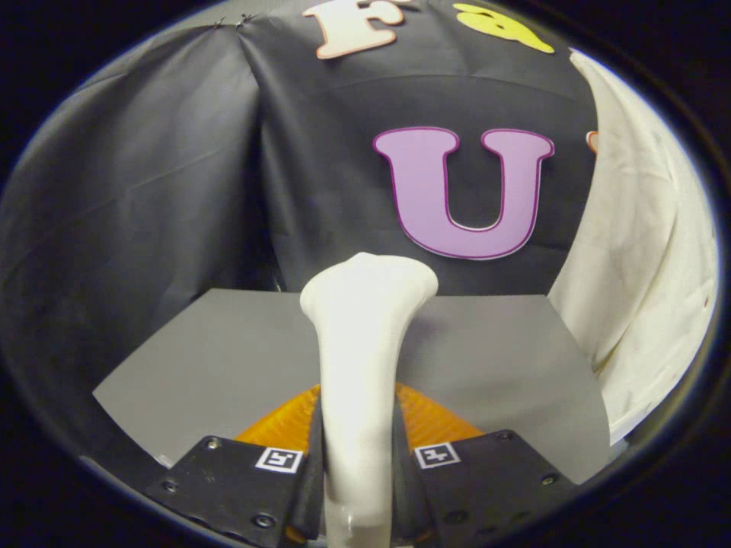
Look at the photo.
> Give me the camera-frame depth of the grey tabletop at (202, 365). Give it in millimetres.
211 mm
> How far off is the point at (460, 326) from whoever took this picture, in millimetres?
241 mm
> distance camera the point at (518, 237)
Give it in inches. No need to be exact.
19 in
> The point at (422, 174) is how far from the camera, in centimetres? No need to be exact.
47 cm
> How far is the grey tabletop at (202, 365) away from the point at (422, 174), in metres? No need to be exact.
0.53 m
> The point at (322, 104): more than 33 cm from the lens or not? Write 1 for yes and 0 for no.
1
